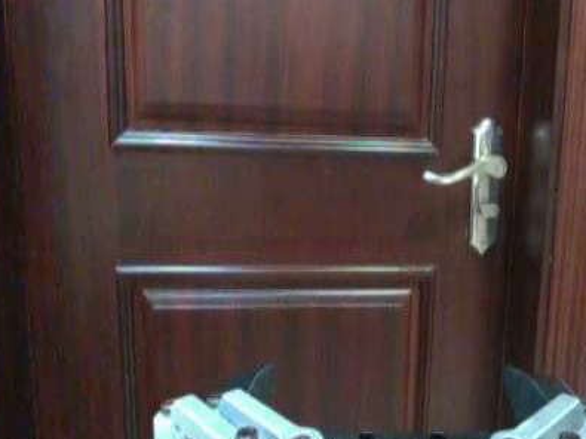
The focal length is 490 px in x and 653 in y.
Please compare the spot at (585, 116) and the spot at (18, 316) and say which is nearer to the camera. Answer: spot at (585, 116)
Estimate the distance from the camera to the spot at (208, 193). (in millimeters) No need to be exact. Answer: 710
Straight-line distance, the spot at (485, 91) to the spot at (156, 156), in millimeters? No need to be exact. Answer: 474
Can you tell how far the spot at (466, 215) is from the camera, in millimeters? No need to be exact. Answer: 694
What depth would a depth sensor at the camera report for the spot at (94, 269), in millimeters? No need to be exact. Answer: 733
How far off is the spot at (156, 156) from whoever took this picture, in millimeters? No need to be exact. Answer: 707
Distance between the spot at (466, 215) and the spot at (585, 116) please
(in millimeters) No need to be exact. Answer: 196
